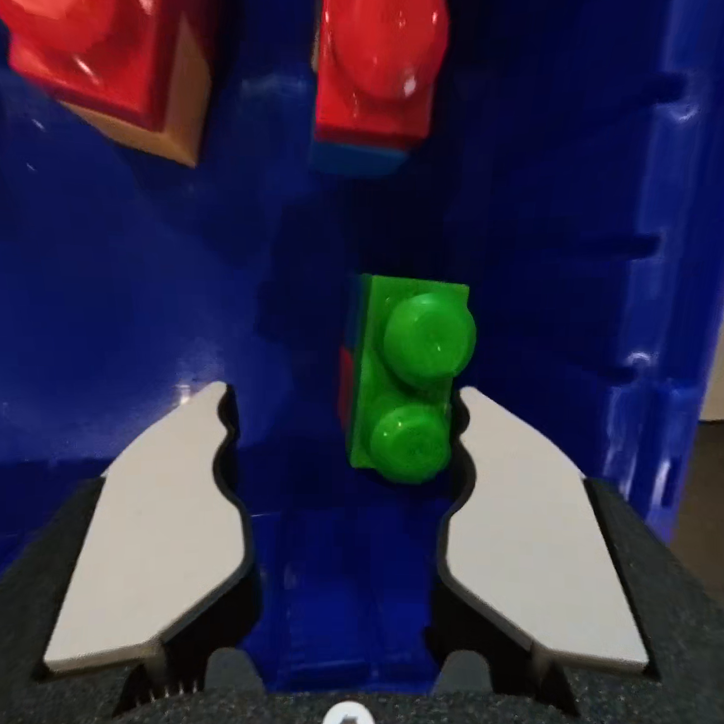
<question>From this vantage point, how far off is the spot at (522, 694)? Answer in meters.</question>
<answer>0.060 m</answer>
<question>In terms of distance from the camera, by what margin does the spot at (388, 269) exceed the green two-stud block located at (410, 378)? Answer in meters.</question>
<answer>0.068 m</answer>
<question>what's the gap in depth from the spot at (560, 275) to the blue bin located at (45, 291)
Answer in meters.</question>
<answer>0.037 m</answer>
